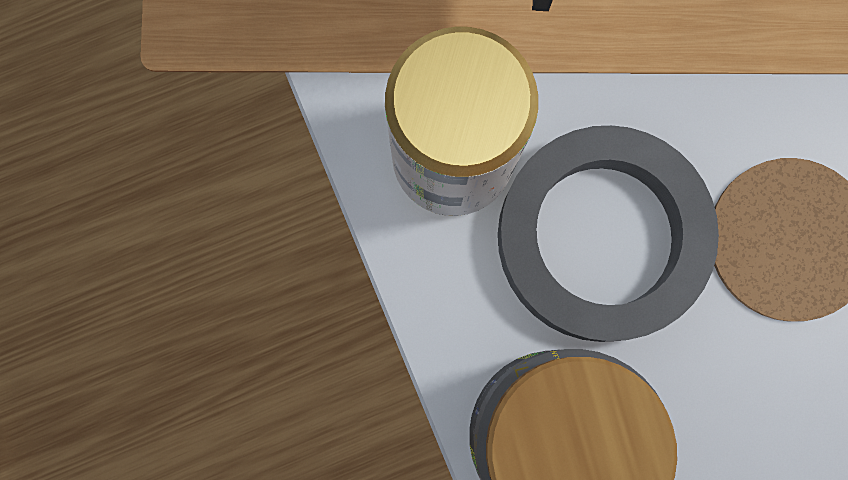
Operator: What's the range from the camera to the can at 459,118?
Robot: Close to 41.5 cm.
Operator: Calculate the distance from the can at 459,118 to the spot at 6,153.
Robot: Best guess: 116.4 cm.
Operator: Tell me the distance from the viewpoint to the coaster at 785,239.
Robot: Somewhere near 52.8 cm.
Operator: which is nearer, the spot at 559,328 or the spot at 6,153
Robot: The spot at 559,328 sits closer.
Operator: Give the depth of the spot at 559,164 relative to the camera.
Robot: Depth: 51.2 cm.
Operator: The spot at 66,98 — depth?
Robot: It's roughly 141.2 cm from the lens.
